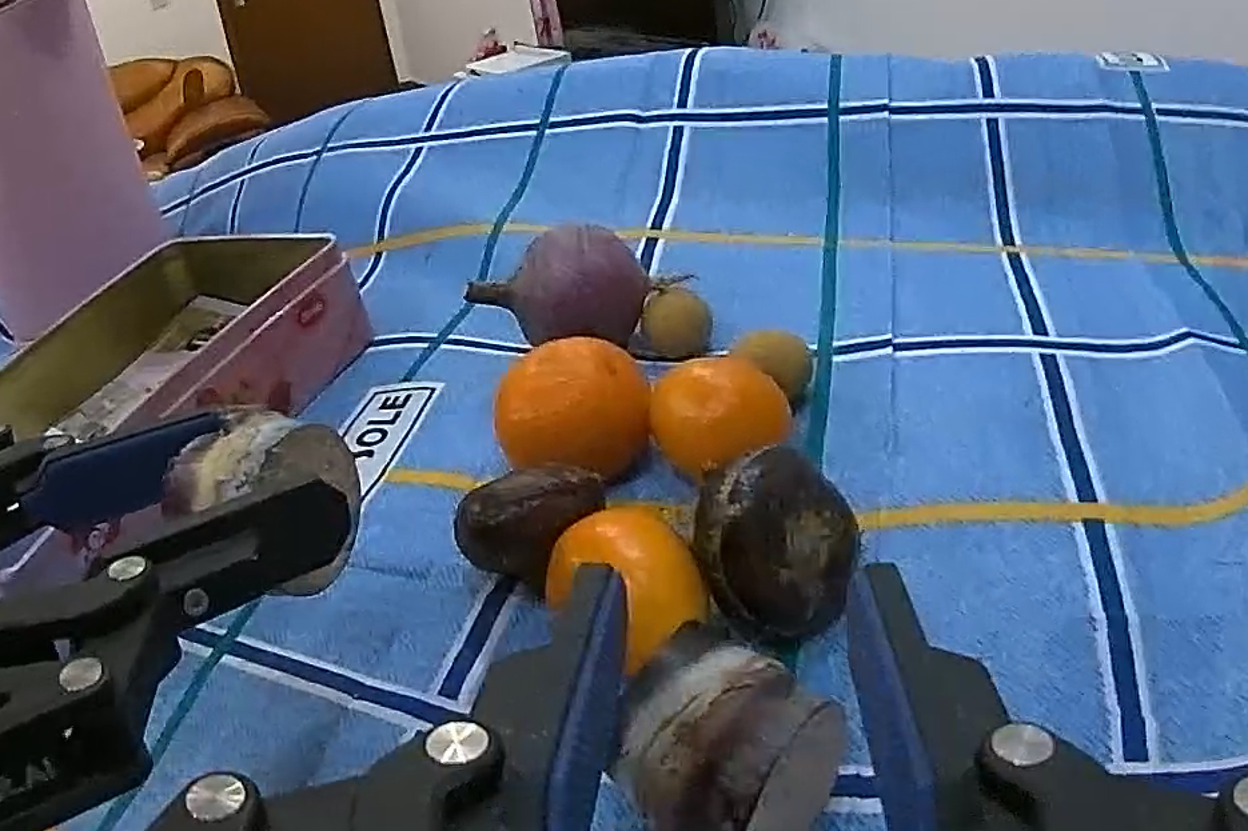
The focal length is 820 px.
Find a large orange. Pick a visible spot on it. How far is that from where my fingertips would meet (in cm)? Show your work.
Where the fingertips would meet: pixel (738, 601), depth ≈ 12.9 cm
Large orange: pixel (569, 404), depth ≈ 22.4 cm
Ahead = object depth - fingertip depth = 22.4 - 12.9 = 9.5 cm
Right of the fingertips ≈ -4.6 cm
Down from the fingertips ≈ -2.9 cm
Total distance = √(ahead² + right² + down²) = √(9.5² + (-4.6)² + (-2.9)²) = 10.9 cm
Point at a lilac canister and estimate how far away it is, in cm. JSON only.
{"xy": [71, 236], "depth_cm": 37.1}
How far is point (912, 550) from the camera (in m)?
0.198
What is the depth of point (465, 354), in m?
0.307
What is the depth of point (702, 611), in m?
0.170
